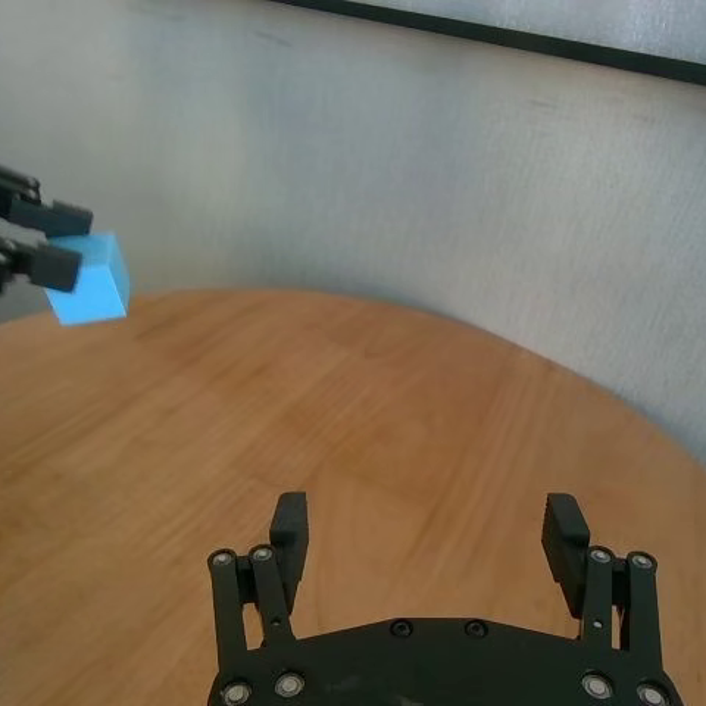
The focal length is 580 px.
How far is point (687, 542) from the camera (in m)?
0.350
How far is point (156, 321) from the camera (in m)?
0.480
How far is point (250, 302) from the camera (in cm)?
53.4
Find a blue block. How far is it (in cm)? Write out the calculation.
Pixel: (99, 297)
Opposite edges: (83, 236), (90, 321)
Apparent size = √((90 − 83)² + (321 − 236)²) = 85 px
Physical size ≈ 4.2 cm
Depth = focal length × physical size / apparent size = 580 × 4.2 / 85 = 28.7 cm
